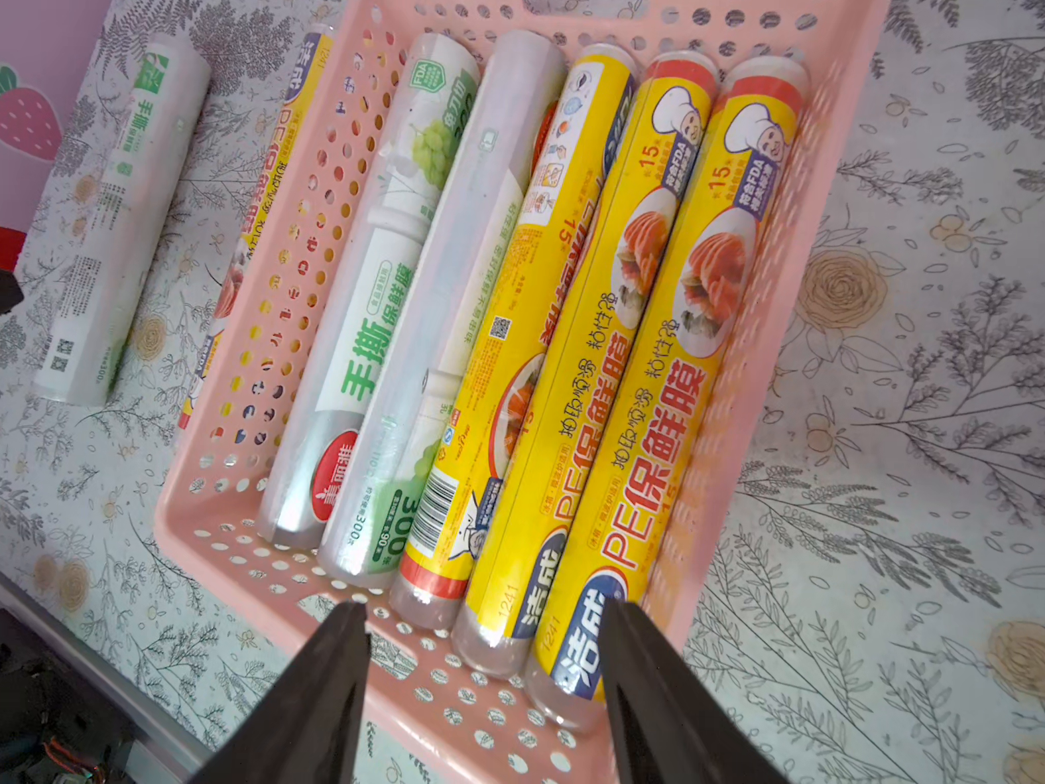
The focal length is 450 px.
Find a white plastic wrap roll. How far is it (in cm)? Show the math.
Position in the image: (109, 268)
Opposite edges: (65, 401), (183, 41)
Apparent size = sqrt((183 - 65)^2 + (401 - 41)^2) = 379 px
Real size ≈ 29.9 cm
Depth = focal length * real size / apparent size = 450 * 29.9 / 379 = 35.5 cm
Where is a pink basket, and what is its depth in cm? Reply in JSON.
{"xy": [467, 721], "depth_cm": 18.9}
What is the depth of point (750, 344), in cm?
17.2
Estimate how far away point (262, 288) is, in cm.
25.9
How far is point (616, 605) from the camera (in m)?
0.090
